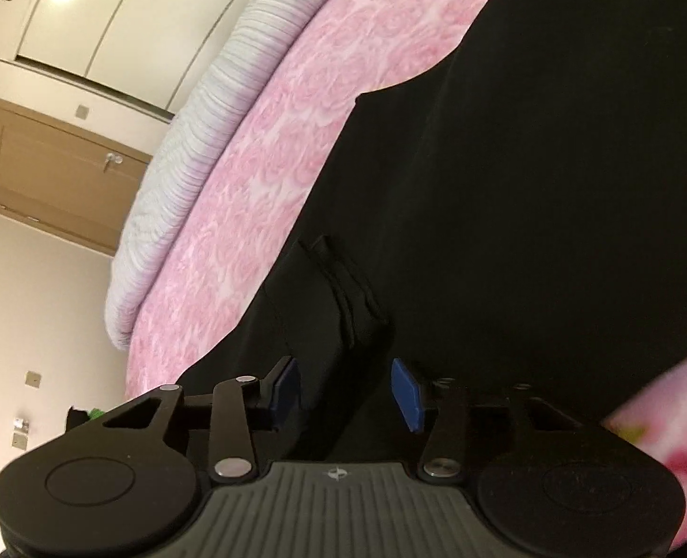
Depth difference? the point at x=73, y=392 vs. the point at x=418, y=102.
=> 46.3in.
Between the point at x=204, y=266 and the point at x=110, y=321, which is nearer the lens?
=> The point at x=204, y=266.
Tell me the distance between the camera and the point at x=124, y=461.
=> 2.0in.
In this picture, how far from the camera is the point at x=526, y=147?
=> 5.2in.
is the point at x=120, y=94 closer than 30in to the camera
=> No.
